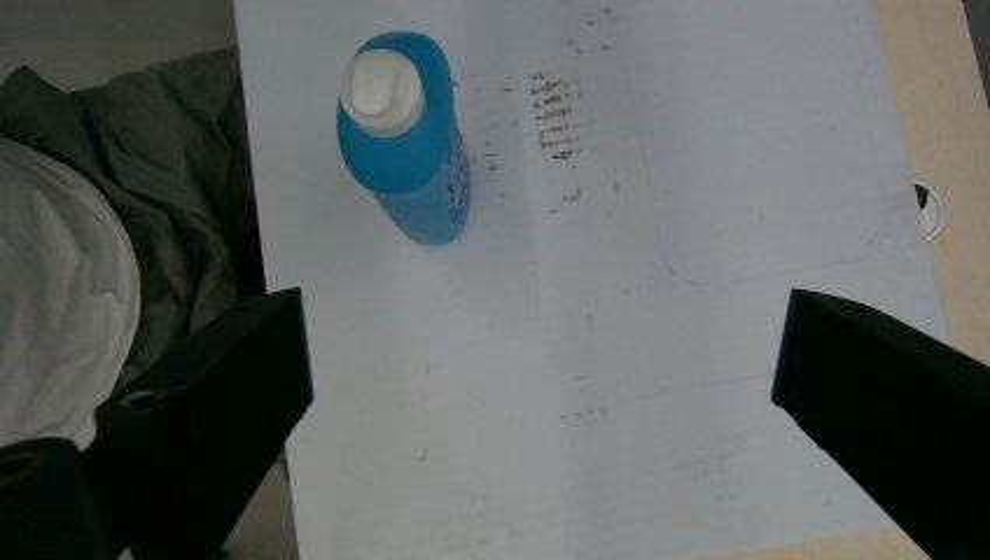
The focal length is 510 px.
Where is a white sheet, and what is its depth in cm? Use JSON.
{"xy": [71, 290], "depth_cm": 44.2}
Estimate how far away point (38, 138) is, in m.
0.452
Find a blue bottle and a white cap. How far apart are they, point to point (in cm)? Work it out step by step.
Blue bottle: pixel (398, 122), depth ≈ 20.4 cm
White cap: pixel (384, 87), depth ≈ 19.3 cm
Gap in the image plane ≈ 1.1 cm
Depth gap = 20.4 − 19.3 = 1.1 cm
Distance = √(gap in the image plane² + depth gap²) = √(1.1² + 1.1²) = 1.6 cm
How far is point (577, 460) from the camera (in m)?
0.373
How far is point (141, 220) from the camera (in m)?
0.486
